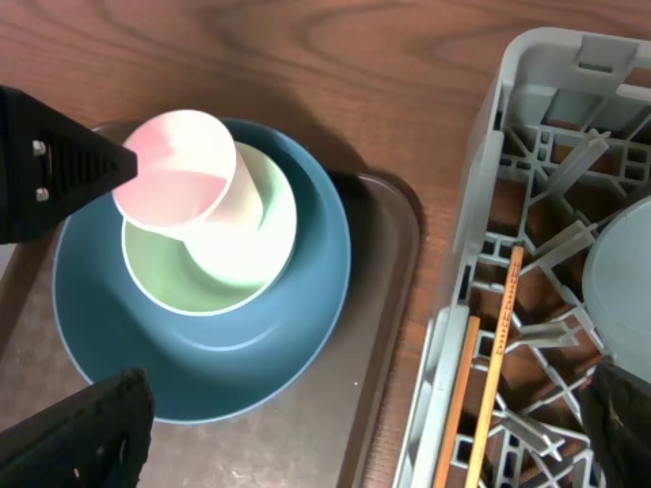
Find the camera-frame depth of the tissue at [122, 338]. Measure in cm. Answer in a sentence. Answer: I don't see any tissue in this image.
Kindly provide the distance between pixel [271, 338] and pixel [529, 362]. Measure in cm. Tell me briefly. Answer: Just about 17.7 centimetres.
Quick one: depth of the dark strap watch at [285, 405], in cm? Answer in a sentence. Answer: I can't find the dark strap watch in this picture.
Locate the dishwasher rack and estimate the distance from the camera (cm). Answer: [526, 82], 26.1 centimetres
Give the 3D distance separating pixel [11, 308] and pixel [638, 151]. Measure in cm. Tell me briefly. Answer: Estimated: 47.7 centimetres.
